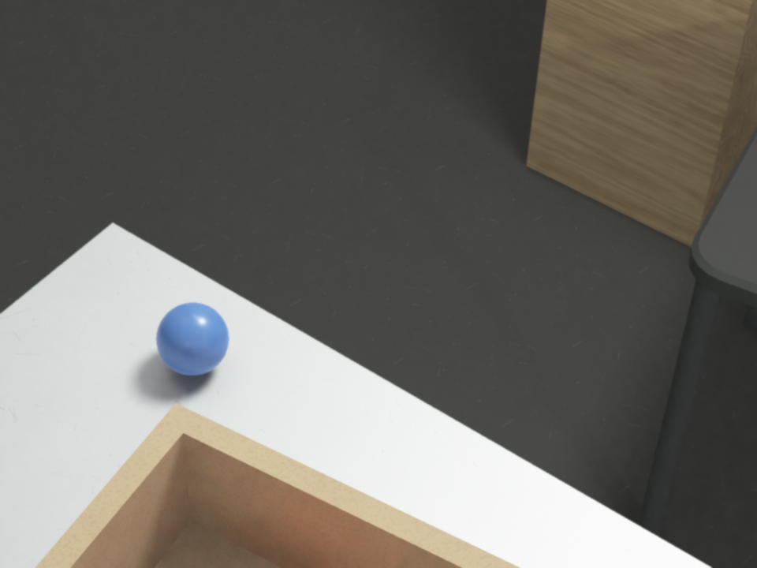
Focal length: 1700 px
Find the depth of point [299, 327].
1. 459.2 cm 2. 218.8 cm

2

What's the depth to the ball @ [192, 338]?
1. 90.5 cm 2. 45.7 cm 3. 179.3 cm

1

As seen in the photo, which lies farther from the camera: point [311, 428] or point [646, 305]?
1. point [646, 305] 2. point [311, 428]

1

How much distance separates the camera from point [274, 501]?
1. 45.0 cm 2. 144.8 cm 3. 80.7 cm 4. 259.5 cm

3

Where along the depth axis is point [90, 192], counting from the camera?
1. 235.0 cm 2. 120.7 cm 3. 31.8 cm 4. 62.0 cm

1

